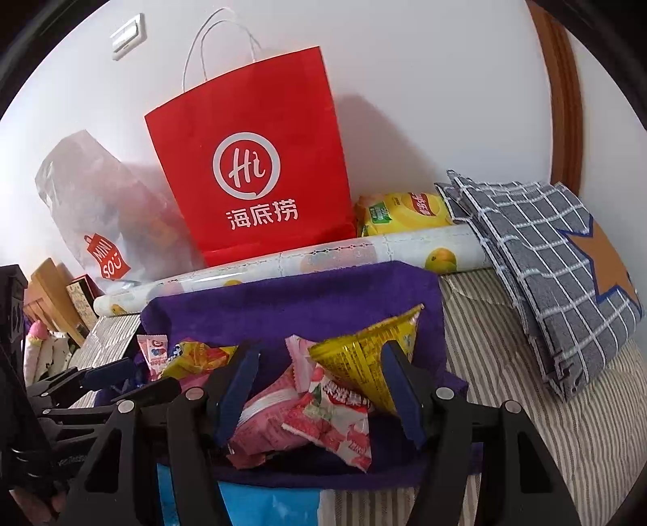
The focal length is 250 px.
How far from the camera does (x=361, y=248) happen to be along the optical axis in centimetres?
27.2

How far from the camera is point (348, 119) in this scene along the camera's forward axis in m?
0.322

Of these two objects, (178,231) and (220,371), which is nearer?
(220,371)

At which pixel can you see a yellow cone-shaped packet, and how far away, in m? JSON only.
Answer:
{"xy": [364, 352], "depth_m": 0.141}

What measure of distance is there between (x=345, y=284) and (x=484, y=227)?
0.566 feet

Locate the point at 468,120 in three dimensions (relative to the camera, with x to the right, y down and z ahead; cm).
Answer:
(25.1, -26.9, 29.6)

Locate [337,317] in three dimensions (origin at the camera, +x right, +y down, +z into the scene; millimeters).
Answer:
(18, 37, 257)

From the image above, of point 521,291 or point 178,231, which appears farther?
point 178,231

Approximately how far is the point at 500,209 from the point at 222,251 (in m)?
0.397

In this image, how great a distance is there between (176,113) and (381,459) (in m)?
0.391

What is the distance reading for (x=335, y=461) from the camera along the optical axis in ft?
0.428

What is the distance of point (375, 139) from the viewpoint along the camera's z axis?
33.9 centimetres

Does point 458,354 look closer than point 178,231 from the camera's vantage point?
Yes

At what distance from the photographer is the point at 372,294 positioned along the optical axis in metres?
0.260

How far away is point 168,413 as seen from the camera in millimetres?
60

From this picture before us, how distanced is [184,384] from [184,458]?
14.1cm

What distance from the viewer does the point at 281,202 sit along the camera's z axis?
0.284 metres

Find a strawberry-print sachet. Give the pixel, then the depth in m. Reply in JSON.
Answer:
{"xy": [336, 421], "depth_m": 0.132}

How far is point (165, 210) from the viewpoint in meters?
0.331
